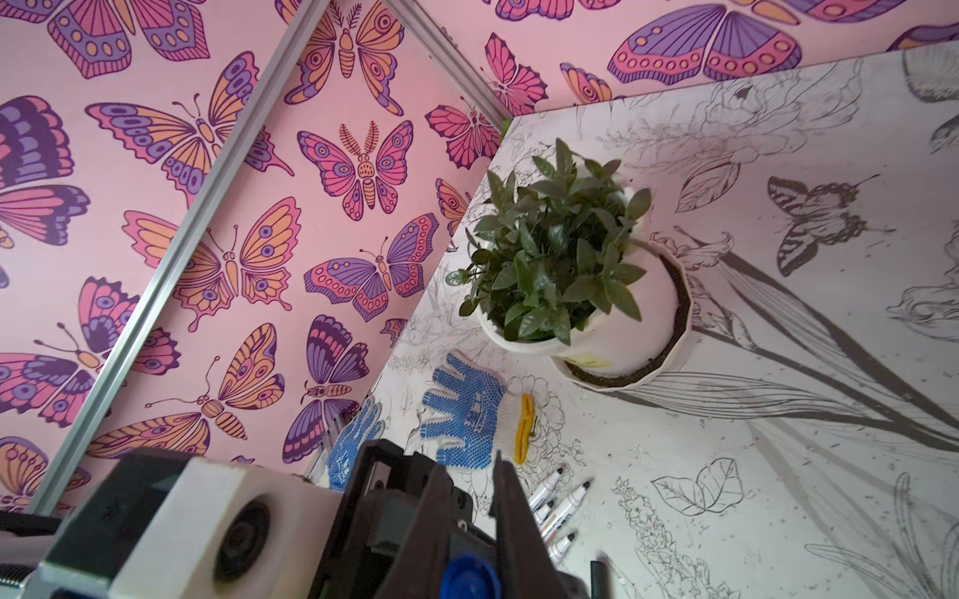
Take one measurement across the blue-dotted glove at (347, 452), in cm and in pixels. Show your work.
Actual size ≈ 18.0 cm
Edge pixels: (329, 479), (380, 405)
Size in the image = sqrt((380 - 329)^2 + (479 - 405)^2) = 90 px
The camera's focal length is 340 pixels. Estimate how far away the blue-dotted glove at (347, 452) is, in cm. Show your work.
Depth = focal length * actual size / size in the image = 340 * 18.0 / 90 = 68.0 cm
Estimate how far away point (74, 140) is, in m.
0.461
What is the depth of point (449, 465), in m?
0.467
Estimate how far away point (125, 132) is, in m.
0.483
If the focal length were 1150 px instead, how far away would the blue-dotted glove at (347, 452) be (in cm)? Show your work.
Depth = focal length * actual size / size in the image = 1150 * 18.0 / 90 = 230.0 cm
